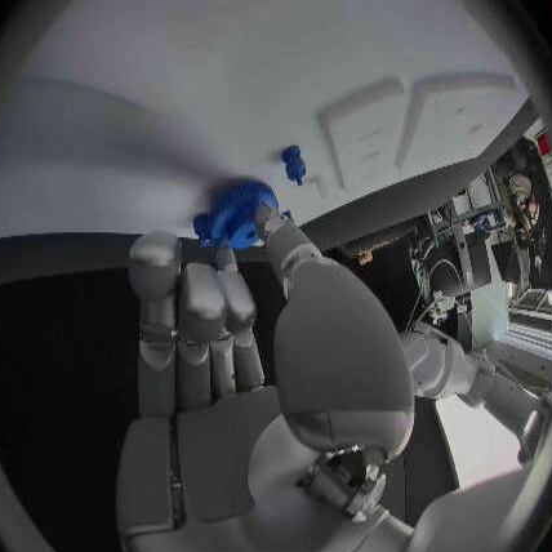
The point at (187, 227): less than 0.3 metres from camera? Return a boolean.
True
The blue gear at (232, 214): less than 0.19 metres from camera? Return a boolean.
True
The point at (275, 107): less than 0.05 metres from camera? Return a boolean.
False
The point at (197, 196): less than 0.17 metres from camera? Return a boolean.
True
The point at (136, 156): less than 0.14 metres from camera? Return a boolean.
True
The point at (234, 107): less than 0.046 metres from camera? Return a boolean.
False
